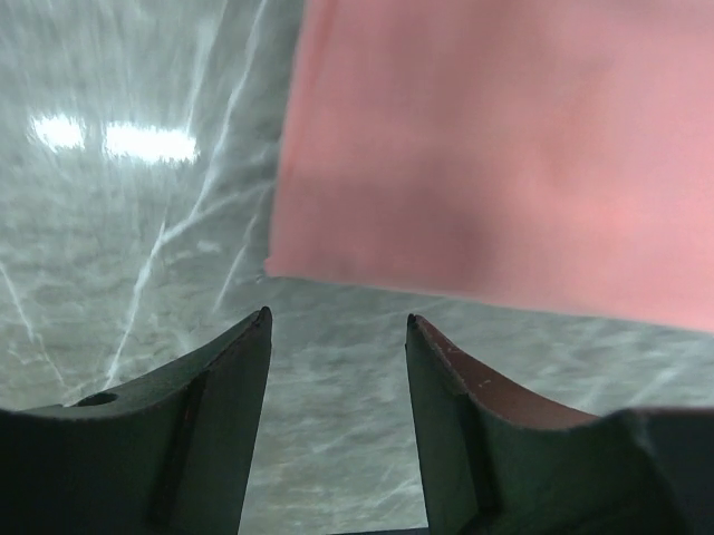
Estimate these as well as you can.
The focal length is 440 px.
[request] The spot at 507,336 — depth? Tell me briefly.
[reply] 0.220 m from the camera.
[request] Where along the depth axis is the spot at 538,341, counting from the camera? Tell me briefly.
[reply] 0.226 m, roughly.
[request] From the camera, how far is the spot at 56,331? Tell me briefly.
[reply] Close to 0.175 m.
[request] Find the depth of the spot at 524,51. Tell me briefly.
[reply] Maybe 0.148 m.
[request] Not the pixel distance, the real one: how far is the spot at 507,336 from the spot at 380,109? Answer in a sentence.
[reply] That's roughly 0.131 m.
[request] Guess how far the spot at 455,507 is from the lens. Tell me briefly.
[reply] Roughly 0.076 m.
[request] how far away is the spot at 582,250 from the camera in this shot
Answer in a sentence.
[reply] It's 0.199 m away.
